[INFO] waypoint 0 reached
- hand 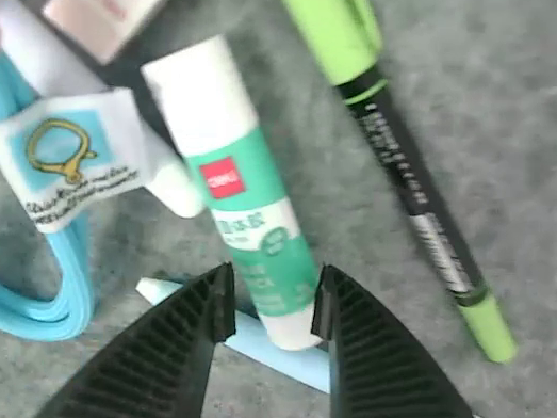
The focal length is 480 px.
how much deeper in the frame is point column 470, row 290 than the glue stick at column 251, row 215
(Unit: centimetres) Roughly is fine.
Roughly 2 centimeters
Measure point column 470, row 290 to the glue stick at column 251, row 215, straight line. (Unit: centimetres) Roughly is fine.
Roughly 7 centimeters
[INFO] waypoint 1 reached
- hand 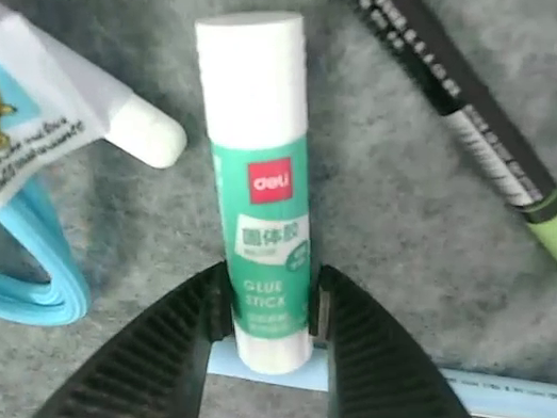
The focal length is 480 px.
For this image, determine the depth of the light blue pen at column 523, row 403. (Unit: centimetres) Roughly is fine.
Roughly 14 centimeters
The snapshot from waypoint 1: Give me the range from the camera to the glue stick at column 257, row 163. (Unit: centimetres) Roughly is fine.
Roughly 10 centimeters
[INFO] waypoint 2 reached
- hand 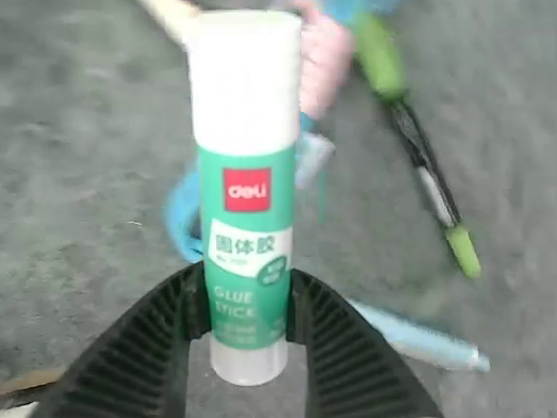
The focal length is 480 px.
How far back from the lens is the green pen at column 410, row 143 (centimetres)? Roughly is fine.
Roughly 23 centimeters
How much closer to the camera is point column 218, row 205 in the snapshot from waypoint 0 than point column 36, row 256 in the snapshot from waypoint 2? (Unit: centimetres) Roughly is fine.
10 centimeters
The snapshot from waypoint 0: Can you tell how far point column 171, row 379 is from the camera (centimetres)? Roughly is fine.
Roughly 9 centimeters
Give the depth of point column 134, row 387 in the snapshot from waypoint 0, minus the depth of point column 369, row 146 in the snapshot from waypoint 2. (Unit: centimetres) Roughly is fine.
-14 centimeters
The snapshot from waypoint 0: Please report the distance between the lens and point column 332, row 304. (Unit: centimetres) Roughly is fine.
Roughly 11 centimeters
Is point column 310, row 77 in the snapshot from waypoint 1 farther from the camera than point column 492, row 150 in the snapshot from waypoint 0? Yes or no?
No
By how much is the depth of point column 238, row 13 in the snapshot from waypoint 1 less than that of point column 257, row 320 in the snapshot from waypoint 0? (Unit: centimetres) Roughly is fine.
5 centimeters
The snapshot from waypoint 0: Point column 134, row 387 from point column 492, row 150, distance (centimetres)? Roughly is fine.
Roughly 11 centimeters
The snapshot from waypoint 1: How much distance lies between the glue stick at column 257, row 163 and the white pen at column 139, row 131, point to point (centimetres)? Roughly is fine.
Roughly 3 centimeters
